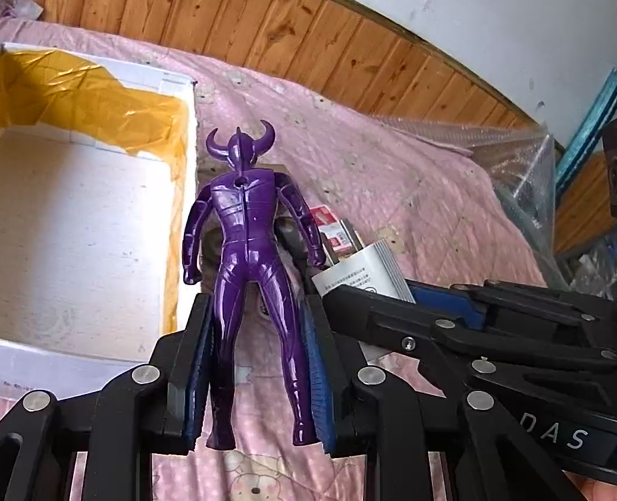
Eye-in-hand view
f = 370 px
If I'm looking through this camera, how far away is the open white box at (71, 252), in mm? 284 millimetres.
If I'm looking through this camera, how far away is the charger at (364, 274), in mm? 140 millimetres.
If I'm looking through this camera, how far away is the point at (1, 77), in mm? 252 millimetres.
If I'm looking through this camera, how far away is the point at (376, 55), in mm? 706 millimetres.
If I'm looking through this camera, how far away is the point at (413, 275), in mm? 506 millimetres.
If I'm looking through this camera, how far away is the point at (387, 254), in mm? 143 millimetres.
